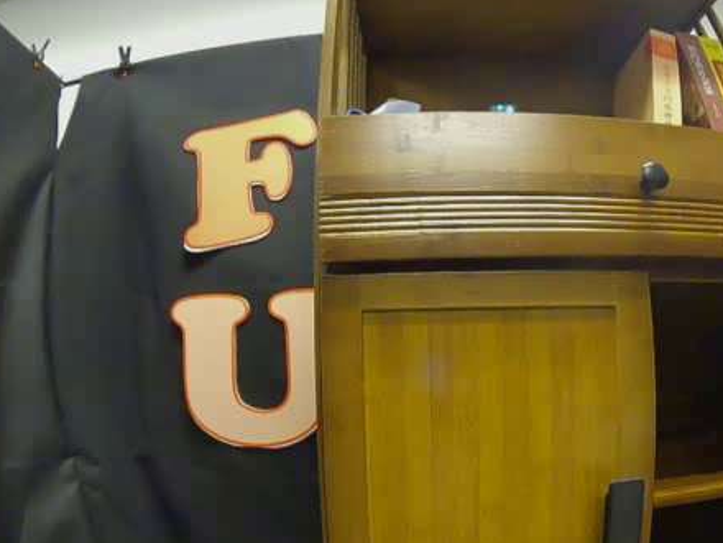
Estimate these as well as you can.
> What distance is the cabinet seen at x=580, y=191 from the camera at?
42.0 centimetres
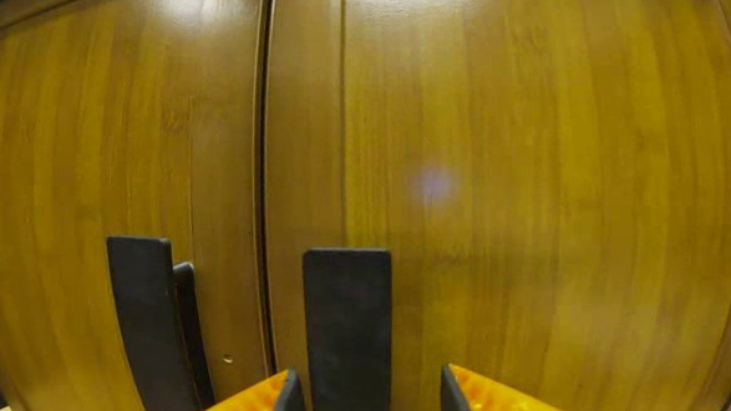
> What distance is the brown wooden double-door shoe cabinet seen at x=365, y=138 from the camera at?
16.6 centimetres
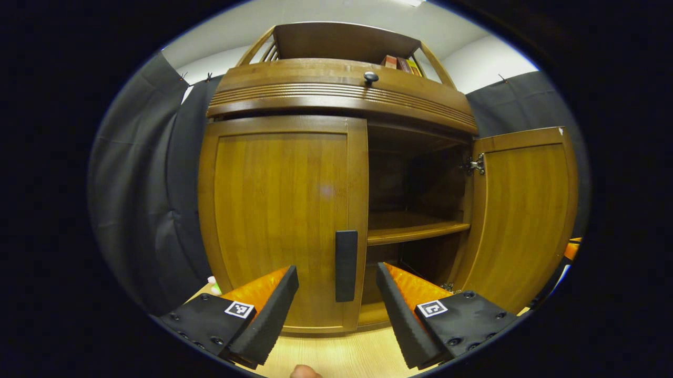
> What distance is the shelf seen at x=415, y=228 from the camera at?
31.8 centimetres
